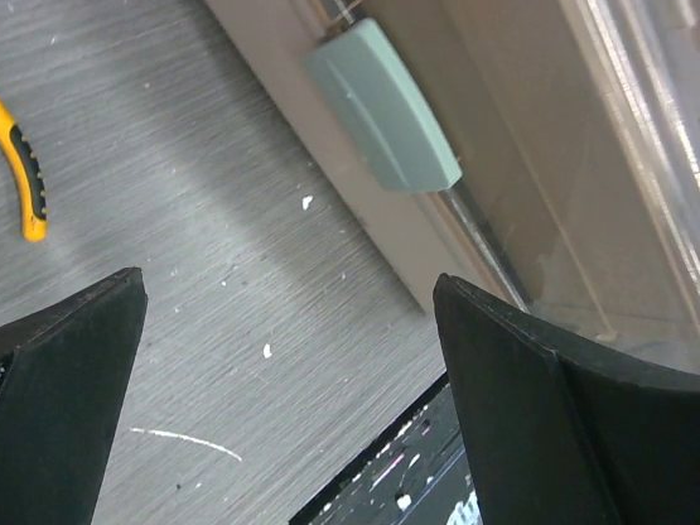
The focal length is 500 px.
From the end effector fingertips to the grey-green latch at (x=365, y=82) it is 12 centimetres.
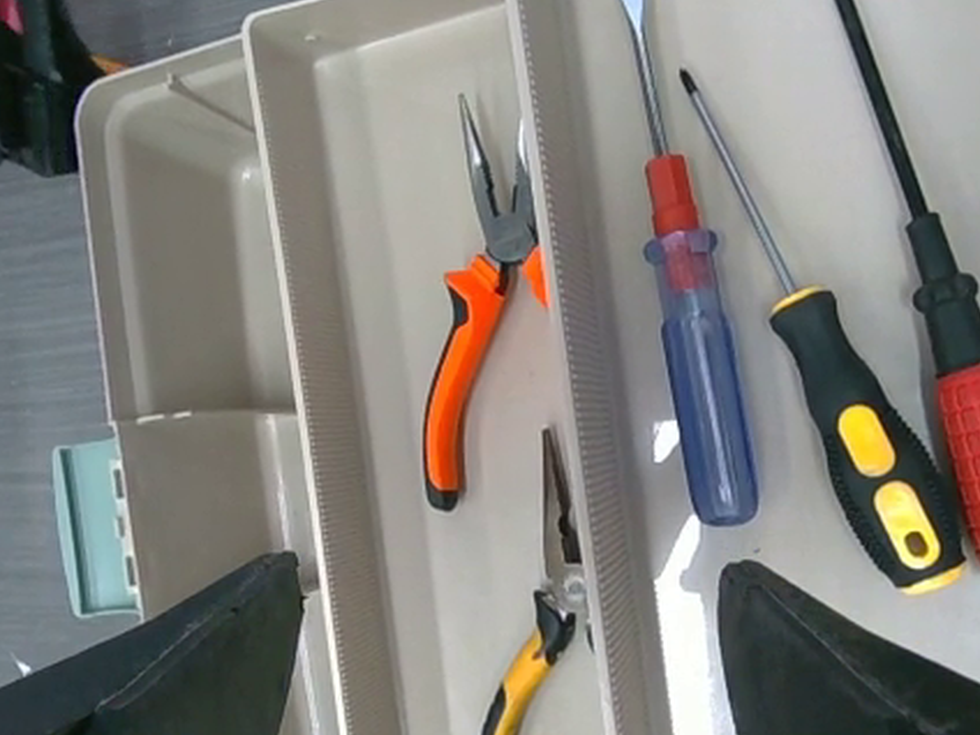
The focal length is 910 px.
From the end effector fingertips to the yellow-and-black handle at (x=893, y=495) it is 13 centimetres.
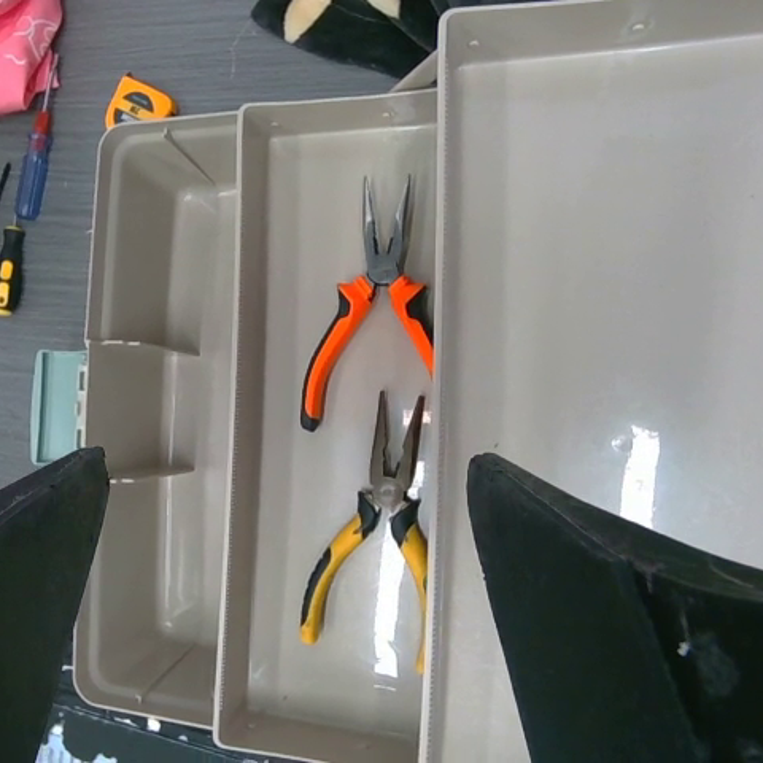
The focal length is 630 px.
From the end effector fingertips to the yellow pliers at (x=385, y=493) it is 23 centimetres.
